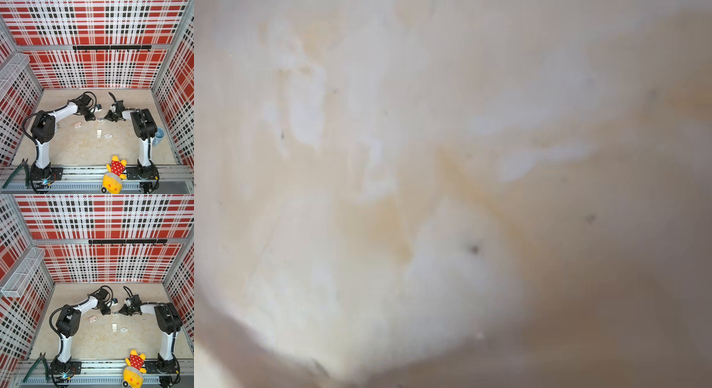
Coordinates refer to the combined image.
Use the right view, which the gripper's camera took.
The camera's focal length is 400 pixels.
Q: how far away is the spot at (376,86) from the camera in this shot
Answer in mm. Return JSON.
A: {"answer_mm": 75}
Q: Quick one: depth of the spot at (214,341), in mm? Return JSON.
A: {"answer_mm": 129}
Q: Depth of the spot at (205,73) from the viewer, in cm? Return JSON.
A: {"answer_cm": 10.5}
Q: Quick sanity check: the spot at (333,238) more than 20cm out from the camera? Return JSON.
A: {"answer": false}
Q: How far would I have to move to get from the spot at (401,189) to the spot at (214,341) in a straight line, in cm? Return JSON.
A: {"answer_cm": 10.8}
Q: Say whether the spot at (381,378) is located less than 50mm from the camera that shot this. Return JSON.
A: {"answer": false}
